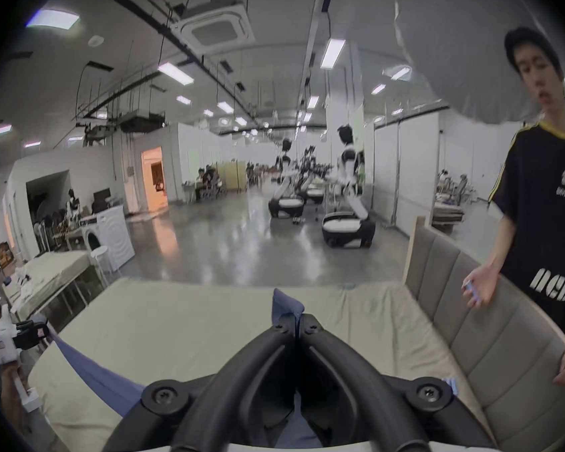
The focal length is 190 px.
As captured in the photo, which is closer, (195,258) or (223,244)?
(195,258)

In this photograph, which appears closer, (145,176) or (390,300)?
(390,300)

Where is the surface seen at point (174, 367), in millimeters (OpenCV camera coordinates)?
(-412, 511, 500)

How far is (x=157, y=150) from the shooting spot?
6235 mm

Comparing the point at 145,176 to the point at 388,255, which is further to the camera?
the point at 145,176

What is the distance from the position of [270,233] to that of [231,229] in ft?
2.783

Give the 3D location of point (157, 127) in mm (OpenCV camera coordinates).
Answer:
(-4823, -3814, 5671)

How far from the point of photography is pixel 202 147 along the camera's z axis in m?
7.427

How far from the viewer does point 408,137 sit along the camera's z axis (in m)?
2.247

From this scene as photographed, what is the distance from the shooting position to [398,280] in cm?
162.4

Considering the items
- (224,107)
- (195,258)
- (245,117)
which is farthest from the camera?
(245,117)

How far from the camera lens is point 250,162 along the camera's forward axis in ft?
25.379

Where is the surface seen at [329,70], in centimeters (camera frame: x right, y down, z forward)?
(135.1, -491.1, 457.9)

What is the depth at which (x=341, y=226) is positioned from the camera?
234.4 centimetres

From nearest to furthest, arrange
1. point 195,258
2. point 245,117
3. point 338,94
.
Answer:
point 195,258
point 338,94
point 245,117

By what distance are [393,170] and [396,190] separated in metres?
0.358

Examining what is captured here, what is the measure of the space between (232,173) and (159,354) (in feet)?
25.507

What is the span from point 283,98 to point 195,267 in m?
7.830

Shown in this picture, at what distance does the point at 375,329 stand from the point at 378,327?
0.063 feet

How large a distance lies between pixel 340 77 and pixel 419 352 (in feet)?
22.034

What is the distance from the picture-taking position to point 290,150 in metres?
3.877

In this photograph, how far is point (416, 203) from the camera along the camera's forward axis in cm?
226.4

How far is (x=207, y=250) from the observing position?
8.976 ft
